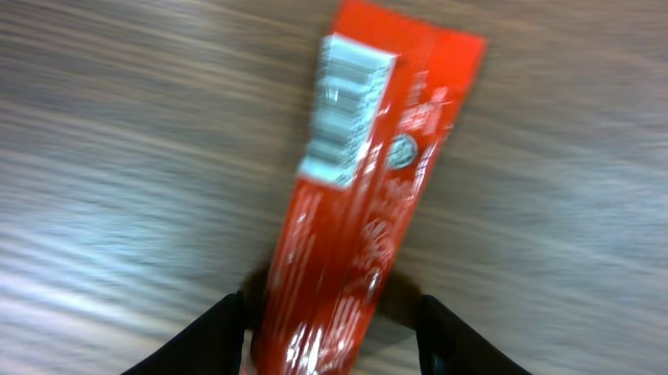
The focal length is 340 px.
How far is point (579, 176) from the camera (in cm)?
8.9
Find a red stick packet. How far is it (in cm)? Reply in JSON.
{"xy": [398, 67], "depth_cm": 7.5}
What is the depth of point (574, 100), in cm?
8.5
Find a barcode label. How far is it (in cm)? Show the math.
Location: (356, 66)
Edges: (315, 179), (361, 44)
Size in pixels = sqrt((361 - 315)^2 + (179 - 44)^2) = 143 px
Actual size ≈ 3.2 cm
Depth = focal length * actual size / size in pixels = 340 * 3.2 / 143 = 7.6 cm
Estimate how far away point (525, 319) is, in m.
0.098
